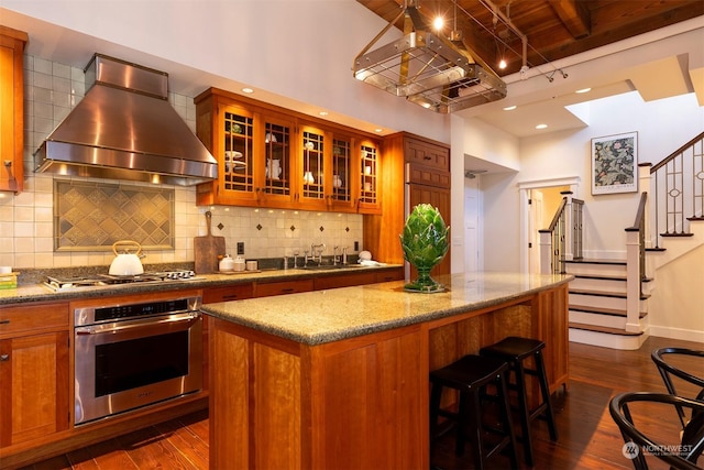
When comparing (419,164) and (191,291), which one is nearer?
(191,291)

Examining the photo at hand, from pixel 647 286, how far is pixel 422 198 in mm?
3152

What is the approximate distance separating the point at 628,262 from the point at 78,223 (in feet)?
18.3

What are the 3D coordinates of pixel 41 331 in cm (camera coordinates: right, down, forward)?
(-175, 54, 212)

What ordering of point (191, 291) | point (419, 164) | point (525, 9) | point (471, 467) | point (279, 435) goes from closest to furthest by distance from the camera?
point (279, 435), point (471, 467), point (191, 291), point (525, 9), point (419, 164)

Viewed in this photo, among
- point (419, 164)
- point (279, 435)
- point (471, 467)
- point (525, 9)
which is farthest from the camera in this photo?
point (419, 164)

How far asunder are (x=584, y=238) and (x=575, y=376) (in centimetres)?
357

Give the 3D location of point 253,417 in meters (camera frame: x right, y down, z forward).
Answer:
(-0.38, 0.71, 1.48)

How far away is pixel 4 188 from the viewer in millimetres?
2258

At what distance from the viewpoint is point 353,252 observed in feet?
15.3

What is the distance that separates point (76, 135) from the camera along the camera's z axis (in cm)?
234

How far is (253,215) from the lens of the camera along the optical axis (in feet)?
12.4

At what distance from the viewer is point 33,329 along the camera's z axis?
210cm

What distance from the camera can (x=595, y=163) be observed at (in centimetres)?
609

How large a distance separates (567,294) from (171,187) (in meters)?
3.46

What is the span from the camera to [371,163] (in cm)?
450

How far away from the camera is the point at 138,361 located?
248cm

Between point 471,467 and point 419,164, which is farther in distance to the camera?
point 419,164

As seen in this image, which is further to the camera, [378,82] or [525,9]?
[525,9]

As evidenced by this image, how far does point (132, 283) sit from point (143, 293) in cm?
11

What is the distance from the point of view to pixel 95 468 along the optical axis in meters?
2.12

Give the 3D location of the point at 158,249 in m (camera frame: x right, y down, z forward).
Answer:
(-1.60, 0.12, 3.14)

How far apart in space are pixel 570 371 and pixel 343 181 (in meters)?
2.94
